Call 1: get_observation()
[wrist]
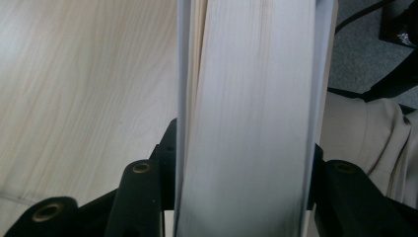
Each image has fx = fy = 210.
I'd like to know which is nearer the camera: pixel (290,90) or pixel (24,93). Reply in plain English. Pixel (290,90) is closest.
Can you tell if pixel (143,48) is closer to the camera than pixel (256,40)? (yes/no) no
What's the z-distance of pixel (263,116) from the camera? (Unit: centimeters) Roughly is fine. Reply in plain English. Looks like 7 cm.
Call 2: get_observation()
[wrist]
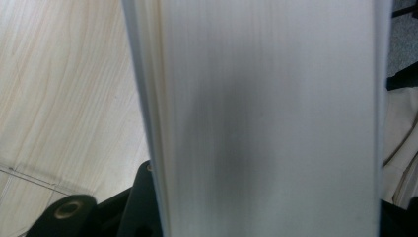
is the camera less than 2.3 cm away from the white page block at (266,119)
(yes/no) no
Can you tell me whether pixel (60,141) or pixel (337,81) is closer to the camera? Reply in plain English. Pixel (337,81) is in front.
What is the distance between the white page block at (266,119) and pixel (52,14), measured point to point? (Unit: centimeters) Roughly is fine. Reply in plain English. About 34 cm apart.
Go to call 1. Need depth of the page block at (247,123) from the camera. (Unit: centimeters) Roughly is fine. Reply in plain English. The depth is 7 cm.
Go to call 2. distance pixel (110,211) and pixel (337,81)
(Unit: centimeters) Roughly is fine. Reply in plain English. Close to 8 cm.
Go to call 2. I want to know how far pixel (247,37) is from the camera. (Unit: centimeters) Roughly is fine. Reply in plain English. Around 6 cm.
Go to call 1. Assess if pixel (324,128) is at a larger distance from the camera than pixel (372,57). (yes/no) no
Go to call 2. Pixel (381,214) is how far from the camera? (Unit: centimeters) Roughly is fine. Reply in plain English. It's about 6 cm away.
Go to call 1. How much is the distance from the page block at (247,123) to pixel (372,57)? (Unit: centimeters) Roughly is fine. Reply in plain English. Somewhere around 137 cm.
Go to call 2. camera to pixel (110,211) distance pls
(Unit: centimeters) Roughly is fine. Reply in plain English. Around 7 cm.
